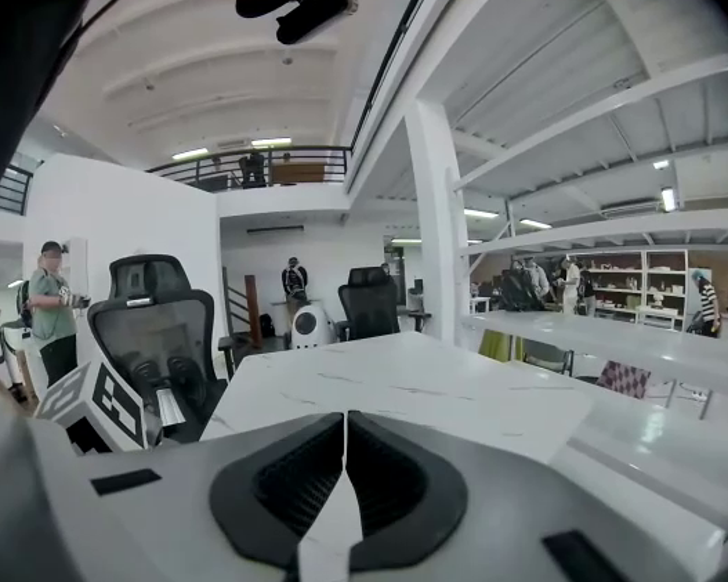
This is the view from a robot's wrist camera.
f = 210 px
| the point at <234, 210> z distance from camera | 312.7 centimeters |
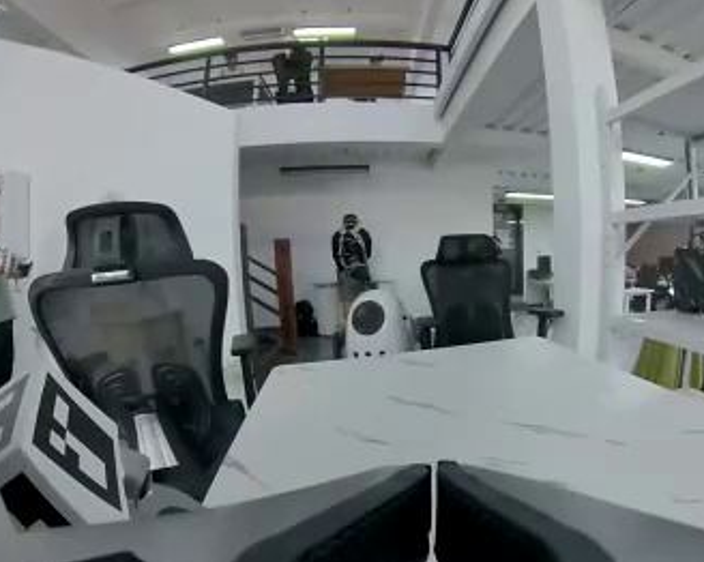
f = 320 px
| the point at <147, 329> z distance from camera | 79.6 centimeters |
